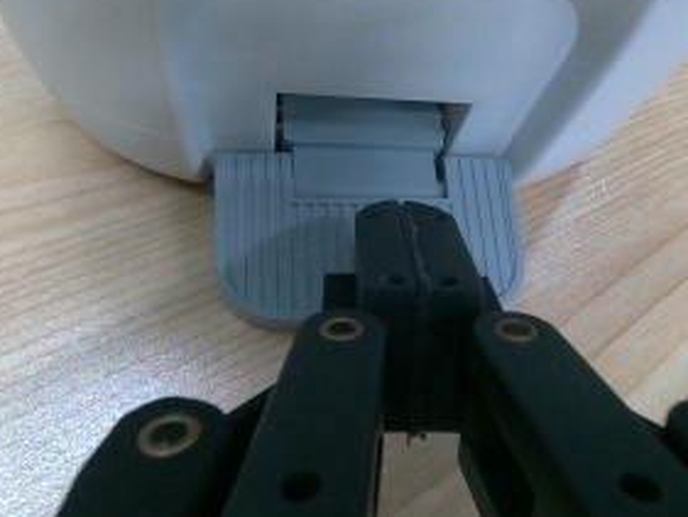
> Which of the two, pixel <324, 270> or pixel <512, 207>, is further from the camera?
Pixel <512, 207>
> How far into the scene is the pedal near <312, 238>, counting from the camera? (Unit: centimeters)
10.9 centimetres
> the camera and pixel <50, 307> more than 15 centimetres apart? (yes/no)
No
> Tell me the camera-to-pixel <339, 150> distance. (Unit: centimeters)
12.3 centimetres
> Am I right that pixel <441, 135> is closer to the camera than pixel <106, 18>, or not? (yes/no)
No
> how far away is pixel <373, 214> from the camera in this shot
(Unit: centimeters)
10.0 centimetres
